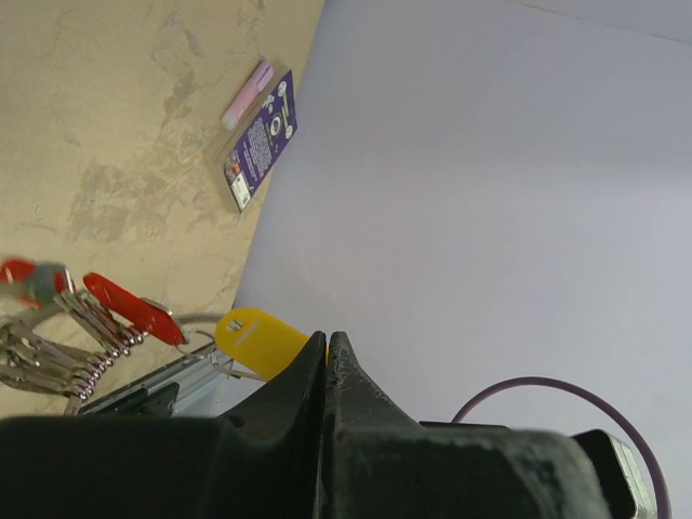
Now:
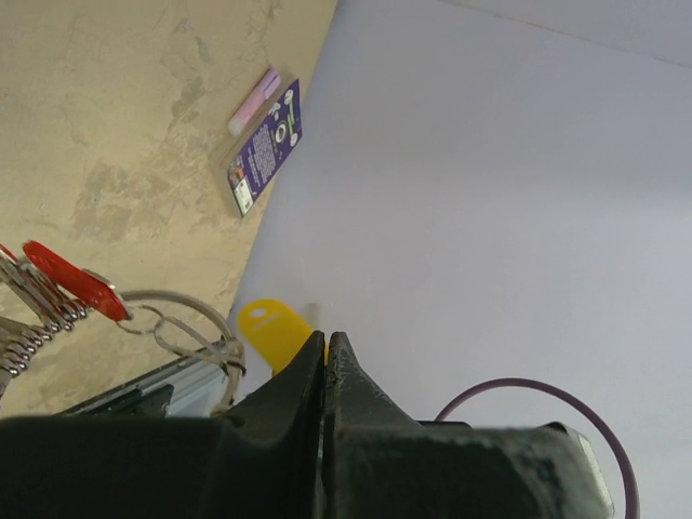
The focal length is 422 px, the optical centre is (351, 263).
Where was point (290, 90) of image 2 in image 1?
[283, 81]
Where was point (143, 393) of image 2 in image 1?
[149, 392]
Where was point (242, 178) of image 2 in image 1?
[239, 173]
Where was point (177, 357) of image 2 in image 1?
[181, 355]
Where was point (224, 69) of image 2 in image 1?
[215, 63]
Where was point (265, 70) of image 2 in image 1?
[257, 62]
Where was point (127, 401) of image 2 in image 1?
[133, 401]
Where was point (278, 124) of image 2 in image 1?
[272, 117]
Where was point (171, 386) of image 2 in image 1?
[176, 384]
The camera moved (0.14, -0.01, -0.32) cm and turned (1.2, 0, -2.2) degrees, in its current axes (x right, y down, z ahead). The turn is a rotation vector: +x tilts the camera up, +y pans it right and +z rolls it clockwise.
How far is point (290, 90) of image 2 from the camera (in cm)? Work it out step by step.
Same point in image 1: (283, 81)
Lens distortion: small
Without the rotation = (283, 81) rotated by (-1.2, 0, 2.2) degrees = (290, 89)
Parallax in y = 89 - 90 = -1 px, too small to triangulate
Depth by eye ≈ 63.3 cm
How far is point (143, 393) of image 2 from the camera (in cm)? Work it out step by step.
Same point in image 1: (149, 392)
Lens distortion: small
Without the rotation = (149, 392) rotated by (-1.2, 0, 2.2) degrees = (143, 394)
Parallax in y = 394 - 393 = 1 px, too small to triangulate
Depth by eye ≈ 61.9 cm
